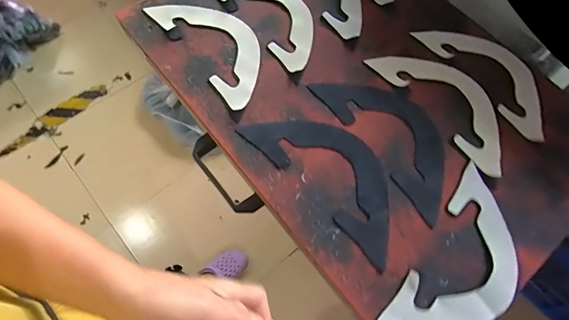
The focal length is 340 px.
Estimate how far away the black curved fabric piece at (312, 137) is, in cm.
48.4
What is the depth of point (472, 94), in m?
0.53
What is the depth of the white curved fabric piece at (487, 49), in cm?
56.4
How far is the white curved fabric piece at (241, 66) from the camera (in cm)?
56.1
